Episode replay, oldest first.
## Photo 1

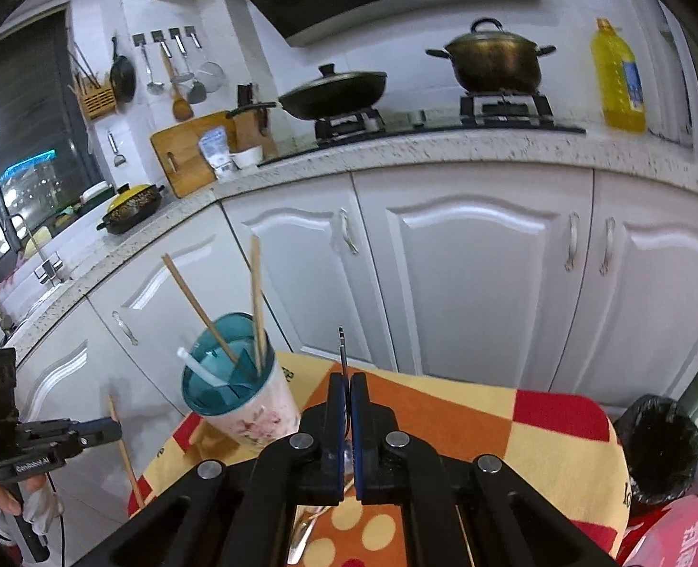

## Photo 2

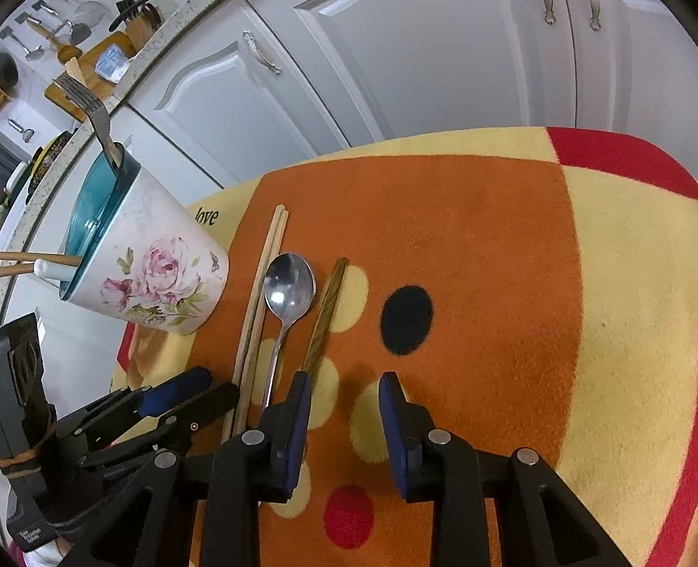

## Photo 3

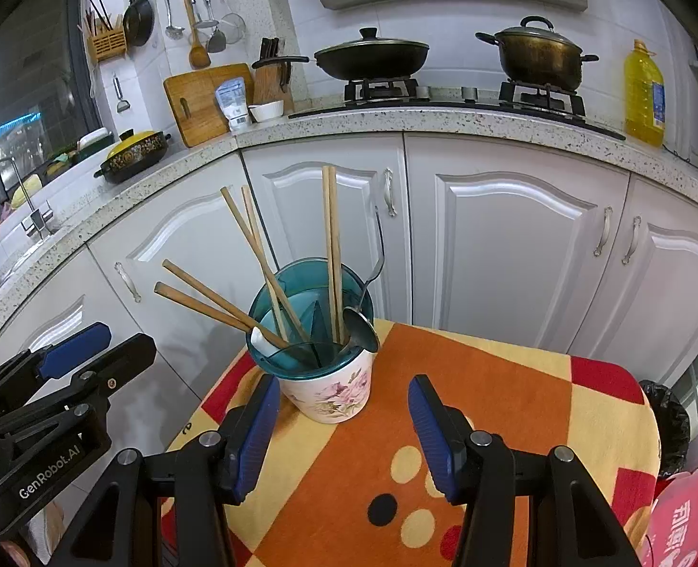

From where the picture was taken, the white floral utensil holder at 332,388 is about 24.2cm away.
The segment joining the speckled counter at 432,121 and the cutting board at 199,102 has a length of 80.7cm.
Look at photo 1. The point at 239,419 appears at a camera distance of 25.7cm.
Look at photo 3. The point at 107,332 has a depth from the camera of 14.6cm.
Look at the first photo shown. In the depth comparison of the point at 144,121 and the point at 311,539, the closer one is the point at 311,539.
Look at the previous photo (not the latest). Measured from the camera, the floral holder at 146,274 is 16.1cm away.
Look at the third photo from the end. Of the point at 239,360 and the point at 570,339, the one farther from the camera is the point at 570,339.
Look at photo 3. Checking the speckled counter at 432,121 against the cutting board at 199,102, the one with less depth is the speckled counter.
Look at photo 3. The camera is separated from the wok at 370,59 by 58.9cm.
